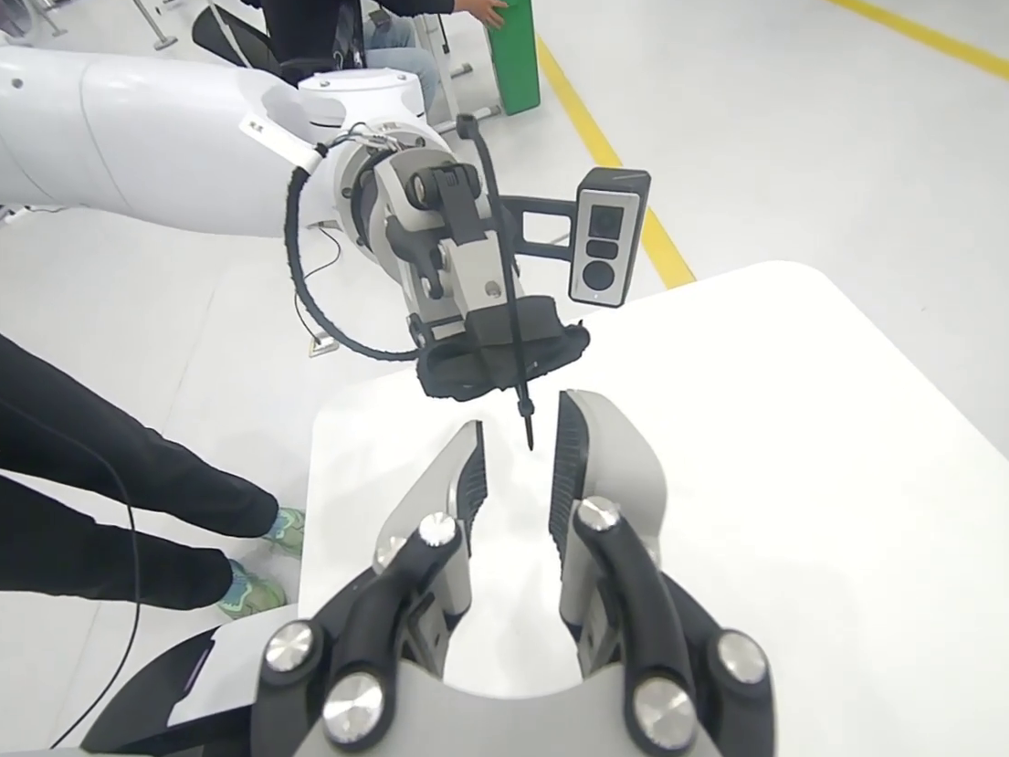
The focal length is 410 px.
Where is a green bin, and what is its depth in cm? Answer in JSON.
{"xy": [511, 45], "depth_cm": 194.5}
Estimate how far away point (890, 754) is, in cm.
25.0
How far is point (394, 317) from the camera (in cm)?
160.5
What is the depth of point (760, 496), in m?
0.34
